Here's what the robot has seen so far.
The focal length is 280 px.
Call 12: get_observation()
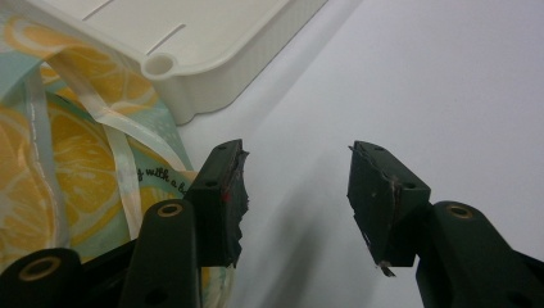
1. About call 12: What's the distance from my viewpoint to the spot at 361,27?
About 196 mm.
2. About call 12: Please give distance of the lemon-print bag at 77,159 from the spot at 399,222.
About 100 mm.
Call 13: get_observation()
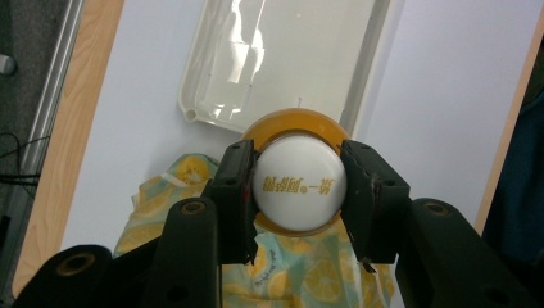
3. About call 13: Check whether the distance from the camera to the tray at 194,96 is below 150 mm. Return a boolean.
False
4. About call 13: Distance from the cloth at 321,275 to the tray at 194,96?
About 259 mm.
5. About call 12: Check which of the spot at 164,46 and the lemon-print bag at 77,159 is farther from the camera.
The spot at 164,46.
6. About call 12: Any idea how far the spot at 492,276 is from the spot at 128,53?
About 150 mm.
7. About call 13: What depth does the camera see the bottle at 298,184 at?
About 93 mm.
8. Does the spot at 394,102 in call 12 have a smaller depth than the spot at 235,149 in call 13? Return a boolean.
False
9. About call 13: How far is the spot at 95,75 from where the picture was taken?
About 400 mm.
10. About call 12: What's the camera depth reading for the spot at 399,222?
About 73 mm.
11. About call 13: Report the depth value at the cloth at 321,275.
About 309 mm.
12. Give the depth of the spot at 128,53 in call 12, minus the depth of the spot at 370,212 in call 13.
53 mm.
